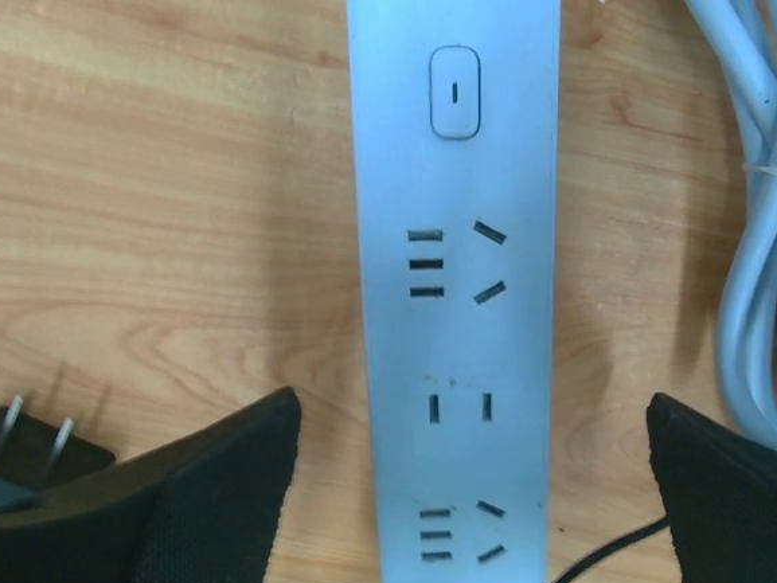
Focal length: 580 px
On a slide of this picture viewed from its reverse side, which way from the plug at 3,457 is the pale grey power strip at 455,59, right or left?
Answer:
left
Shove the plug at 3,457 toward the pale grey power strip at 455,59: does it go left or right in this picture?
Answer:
right
